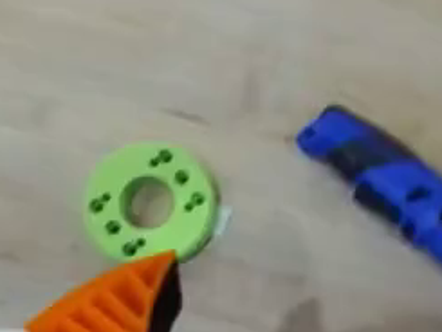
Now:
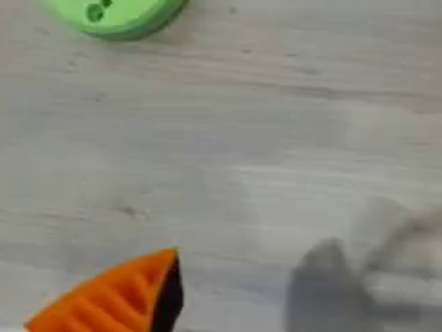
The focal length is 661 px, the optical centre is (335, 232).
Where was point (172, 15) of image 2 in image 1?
[189, 255]
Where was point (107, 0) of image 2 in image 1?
[141, 241]
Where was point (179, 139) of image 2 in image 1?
out of view
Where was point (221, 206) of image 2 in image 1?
out of view
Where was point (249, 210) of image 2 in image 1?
out of view
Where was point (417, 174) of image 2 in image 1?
out of view
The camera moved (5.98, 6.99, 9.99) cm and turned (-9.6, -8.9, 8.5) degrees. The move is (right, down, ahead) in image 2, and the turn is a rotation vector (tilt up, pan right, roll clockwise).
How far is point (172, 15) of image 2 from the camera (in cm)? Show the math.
Match in image 1: (189, 255)
Lens distortion: small
Without the rotation = (189, 255) rotated by (9.6, 8.9, -8.5) degrees = (290, 158)
Parallax in y = 158 - 15 = 143 px
Pixels from centre = 158 - 232 = -74 px
Depth = (focal length × move down - pixels from centre × move ahead) / parallax = (661 × 6.99 - (-74) × 9.99) / 143 = (4620.39 - (-739.26)) / 143 = 5359.65 / 143 = 37.5 cm
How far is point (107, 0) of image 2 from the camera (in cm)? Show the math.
Match in image 1: (141, 241)
Lens distortion: small
Without the rotation = (141, 241) rotated by (9.6, 8.9, -8.5) degrees = (242, 152)
Parallax in y = 152 - 0 = 152 px
Pixels from centre = 152 - 232 = -80 px
Depth = (focal length × move down - pixels from centre × move ahead) / parallax = (661 × 6.99 - (-80) × 9.99) / 152 = (4620.39 - (-799.2)) / 152 = 5419.59 / 152 = 35.7 cm
